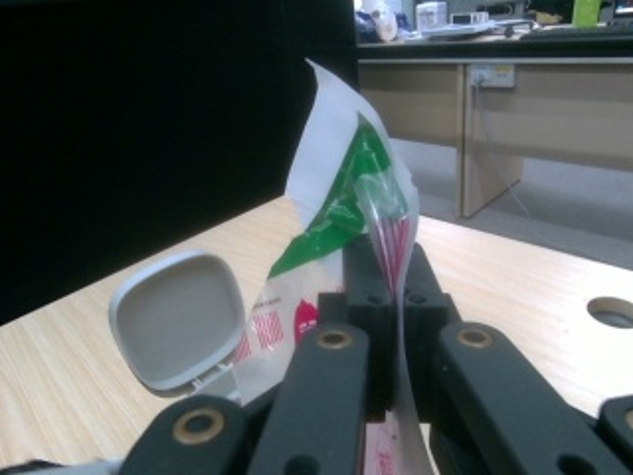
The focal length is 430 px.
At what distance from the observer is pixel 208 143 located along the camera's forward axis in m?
1.083

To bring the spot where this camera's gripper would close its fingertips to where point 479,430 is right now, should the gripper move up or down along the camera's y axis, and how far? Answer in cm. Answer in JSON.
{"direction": "down", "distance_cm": 1.9}

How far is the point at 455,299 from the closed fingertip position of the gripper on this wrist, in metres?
0.384

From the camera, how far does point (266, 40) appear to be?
44.85 inches

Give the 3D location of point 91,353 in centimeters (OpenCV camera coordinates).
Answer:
(-24.0, 12.4, 47.2)

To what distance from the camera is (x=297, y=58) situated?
1.231 m

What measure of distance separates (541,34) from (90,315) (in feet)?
4.860

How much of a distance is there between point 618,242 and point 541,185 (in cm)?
62.4

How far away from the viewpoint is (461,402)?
6.1cm

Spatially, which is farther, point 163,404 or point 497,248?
point 497,248

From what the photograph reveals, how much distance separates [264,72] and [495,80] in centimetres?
95.9

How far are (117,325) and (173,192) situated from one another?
0.868 meters

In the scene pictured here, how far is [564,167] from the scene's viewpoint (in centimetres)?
238.3

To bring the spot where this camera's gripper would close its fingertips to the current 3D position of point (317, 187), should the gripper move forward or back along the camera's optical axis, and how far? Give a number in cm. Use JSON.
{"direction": "forward", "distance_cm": 3.3}

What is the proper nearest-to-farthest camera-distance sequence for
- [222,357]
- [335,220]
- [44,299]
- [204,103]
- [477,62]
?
[335,220] → [222,357] → [44,299] → [204,103] → [477,62]

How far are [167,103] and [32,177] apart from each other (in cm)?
31.2

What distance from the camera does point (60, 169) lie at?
34.50 inches

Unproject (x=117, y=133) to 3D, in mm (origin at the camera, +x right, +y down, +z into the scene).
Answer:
(-421, -221, 934)

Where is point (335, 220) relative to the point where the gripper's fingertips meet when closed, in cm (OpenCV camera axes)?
(-0.9, -1.2, 1.9)

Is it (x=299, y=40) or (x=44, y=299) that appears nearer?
(x=44, y=299)

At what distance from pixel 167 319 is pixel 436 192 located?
2.102 metres

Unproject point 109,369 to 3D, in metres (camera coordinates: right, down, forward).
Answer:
(-0.209, 0.133, 0.445)

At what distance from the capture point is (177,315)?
0.254 metres

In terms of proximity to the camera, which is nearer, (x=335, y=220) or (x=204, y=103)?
(x=335, y=220)

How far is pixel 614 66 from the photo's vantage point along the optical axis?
1.363 m

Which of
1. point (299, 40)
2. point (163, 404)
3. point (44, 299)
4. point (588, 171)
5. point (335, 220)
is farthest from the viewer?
point (588, 171)

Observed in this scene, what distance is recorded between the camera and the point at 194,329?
0.265m
